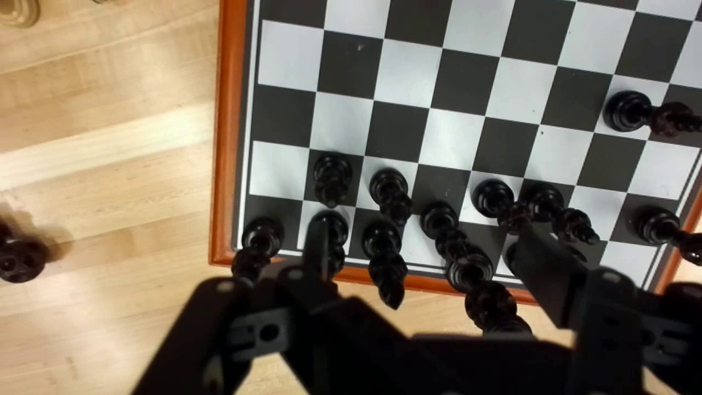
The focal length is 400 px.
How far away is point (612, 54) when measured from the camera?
0.871 feet

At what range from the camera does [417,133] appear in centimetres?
28.1

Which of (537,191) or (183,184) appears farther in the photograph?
(183,184)

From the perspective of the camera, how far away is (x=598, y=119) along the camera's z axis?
0.916ft

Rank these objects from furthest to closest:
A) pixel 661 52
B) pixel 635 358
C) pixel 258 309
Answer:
pixel 661 52, pixel 258 309, pixel 635 358

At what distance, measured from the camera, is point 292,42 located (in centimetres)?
26.1

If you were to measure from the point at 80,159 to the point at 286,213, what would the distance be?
162 millimetres

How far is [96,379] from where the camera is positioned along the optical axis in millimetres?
374

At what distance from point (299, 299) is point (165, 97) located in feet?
0.793

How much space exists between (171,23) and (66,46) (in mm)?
77

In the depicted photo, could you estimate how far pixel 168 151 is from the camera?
304 millimetres

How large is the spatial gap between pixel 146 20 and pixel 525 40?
0.834 feet

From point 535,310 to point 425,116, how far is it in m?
0.195

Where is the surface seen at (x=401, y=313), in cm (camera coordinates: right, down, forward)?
(4.3, 9.9, 34.5)

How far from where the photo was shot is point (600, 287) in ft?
0.373

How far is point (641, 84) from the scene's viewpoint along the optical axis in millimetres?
272

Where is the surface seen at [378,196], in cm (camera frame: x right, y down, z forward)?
(1.9, -0.1, 28.0)

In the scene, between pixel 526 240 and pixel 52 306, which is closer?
pixel 526 240

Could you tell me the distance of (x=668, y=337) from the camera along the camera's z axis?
0.365 ft

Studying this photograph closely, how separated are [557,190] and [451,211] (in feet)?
0.254

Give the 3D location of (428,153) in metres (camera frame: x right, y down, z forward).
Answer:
(0.054, -0.032, 0.286)

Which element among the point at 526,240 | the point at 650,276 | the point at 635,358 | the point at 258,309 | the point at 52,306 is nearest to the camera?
the point at 635,358
